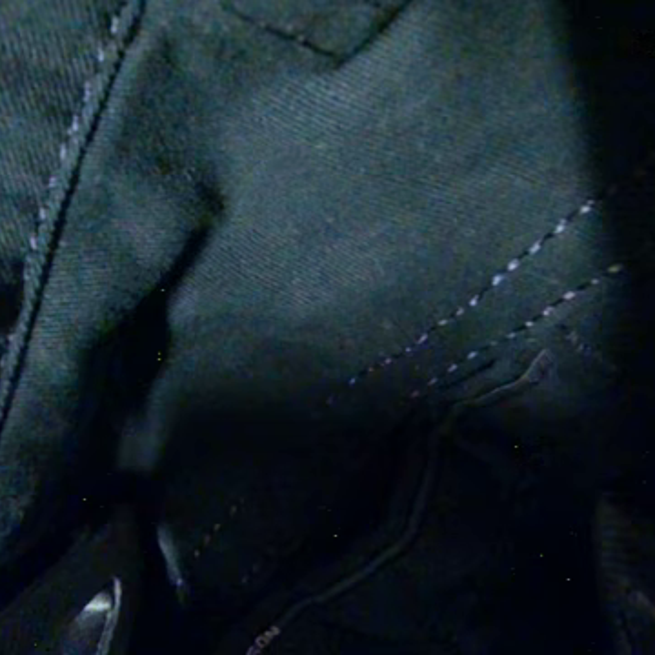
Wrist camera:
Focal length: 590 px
Measured sideways from the fingers, the position of the dark garment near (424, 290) is 1.0 centimeters right.
Along the tool axis, the dark garment sits beyond the tool tip by 1.8 centimeters.
